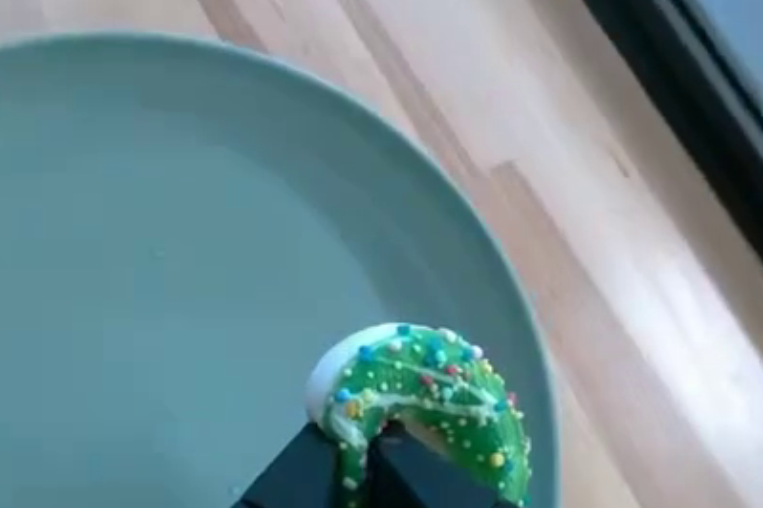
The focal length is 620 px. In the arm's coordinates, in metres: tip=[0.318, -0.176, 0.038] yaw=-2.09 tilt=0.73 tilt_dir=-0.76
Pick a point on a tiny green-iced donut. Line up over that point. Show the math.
Tiny green-iced donut: at (435, 419)
Where the gripper would land: (296, 481)
Gap right in the picture ≈ 0.010 m
Gap up in the picture ≈ 0.003 m
Picture right, in the arm's axes = (cos(yaw), sin(yaw)) = (cos(-2.09), sin(-2.09)) = (-0.496, -0.868)
Picture up, in the arm's axes = (-sin(yaw), cos(yaw)) = (0.868, -0.496)
Move = gap right × picture right + gap up × picture up = 0.010 × (-0.496, -0.868) + 0.003 × (0.868, -0.496) = (-0.002, -0.010) m
New position = tip + move = (0.318, -0.176) + (-0.002, -0.010) = (0.316, -0.186) m
Distance to move = √((-0.002)² + (-0.010)²) = 0.010 m
Lined up before the move (within 0.02 m)? 0.010 < 0.02, so yes
